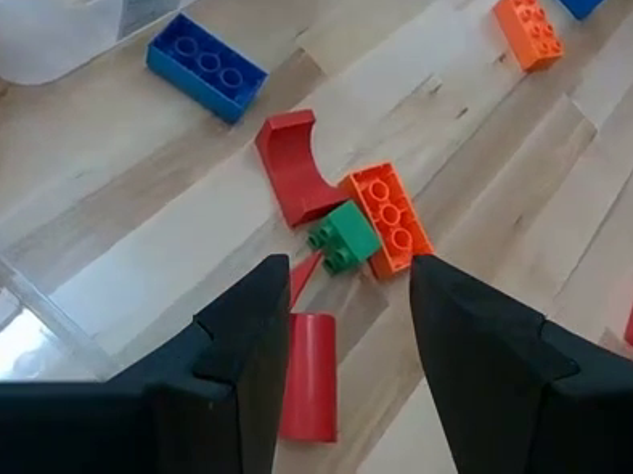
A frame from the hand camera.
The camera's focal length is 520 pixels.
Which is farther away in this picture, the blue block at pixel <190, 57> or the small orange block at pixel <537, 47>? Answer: small orange block
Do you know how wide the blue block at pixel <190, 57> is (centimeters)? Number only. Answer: 3.8
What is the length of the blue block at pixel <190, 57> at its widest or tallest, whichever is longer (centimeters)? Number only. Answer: 6.7
